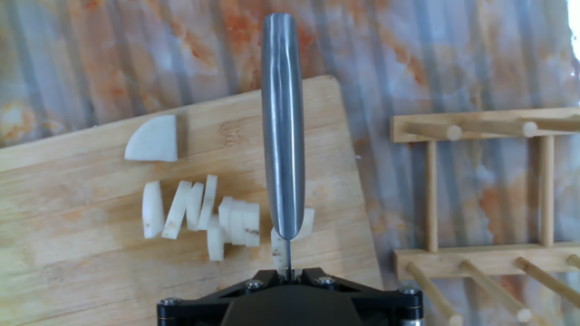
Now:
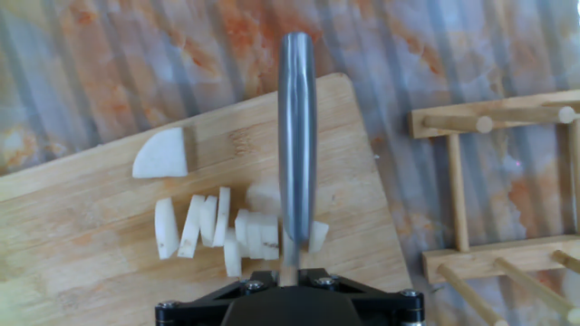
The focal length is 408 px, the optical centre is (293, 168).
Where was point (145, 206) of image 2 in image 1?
[134, 188]
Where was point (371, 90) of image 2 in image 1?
[357, 93]
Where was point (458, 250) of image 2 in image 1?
[427, 250]
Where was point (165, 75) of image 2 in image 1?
[164, 64]
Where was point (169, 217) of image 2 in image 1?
[157, 200]
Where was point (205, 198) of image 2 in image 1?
[192, 184]
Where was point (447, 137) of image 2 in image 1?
[426, 143]
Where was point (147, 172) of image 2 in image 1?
[138, 155]
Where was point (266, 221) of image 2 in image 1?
[249, 209]
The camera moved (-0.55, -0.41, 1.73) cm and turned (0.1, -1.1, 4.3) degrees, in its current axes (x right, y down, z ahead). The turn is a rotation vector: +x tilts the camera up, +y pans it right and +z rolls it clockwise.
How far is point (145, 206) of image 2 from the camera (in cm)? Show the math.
Same point in image 1: (134, 188)
Lens distortion: small
Without the rotation = (134, 188) rotated by (-0.1, 1.1, -4.3) degrees = (145, 200)
Disparity in y = 200 − 206 = -6 px, too small to triangulate
Depth ≈ 31.1 cm
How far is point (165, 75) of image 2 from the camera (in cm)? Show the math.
Same point in image 1: (164, 64)
Lens distortion: small
Without the rotation = (164, 64) rotated by (-0.1, 1.1, -4.3) degrees = (165, 75)
Disparity in x = 165 − 165 = 0 px, too small to triangulate
Depth ≈ 31.8 cm
